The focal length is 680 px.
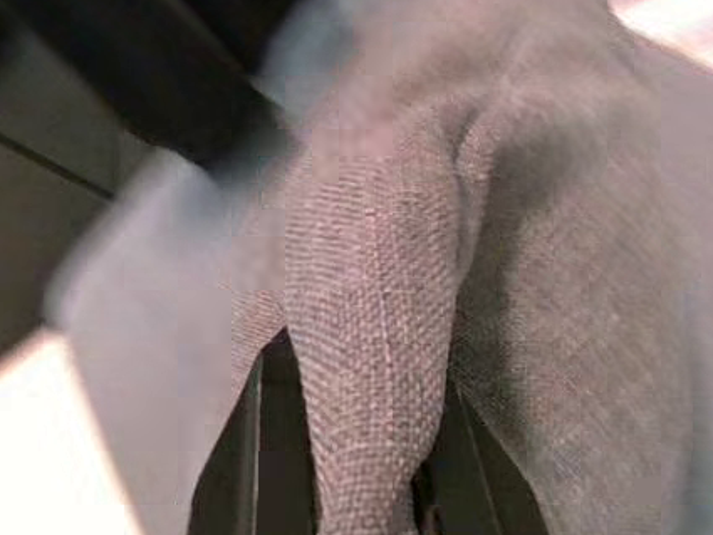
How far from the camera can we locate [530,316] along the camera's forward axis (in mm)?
110

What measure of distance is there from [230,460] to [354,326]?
0.02 m

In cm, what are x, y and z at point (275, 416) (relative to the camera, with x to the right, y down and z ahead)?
(-0.9, 1.6, 7.5)

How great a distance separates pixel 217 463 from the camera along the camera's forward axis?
7.3cm

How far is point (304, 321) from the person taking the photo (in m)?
0.08

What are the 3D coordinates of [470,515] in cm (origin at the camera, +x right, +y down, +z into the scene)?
(1.1, 2.5, 6.9)

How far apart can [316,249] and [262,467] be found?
0.089ft

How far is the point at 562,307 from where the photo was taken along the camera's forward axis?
0.11 metres

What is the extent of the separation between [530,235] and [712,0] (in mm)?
984

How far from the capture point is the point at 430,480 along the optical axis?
2.81 inches

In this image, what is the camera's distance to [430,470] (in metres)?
0.07

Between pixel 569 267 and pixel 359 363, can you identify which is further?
pixel 569 267

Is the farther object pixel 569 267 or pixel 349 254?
pixel 569 267

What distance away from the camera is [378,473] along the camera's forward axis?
70 mm

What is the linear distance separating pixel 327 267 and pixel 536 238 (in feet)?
0.14

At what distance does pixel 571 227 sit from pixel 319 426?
0.204ft

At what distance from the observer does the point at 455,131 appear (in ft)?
0.34

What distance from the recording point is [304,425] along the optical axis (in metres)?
0.07

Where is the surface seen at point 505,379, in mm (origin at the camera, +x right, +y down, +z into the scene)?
(23, 17, 107)
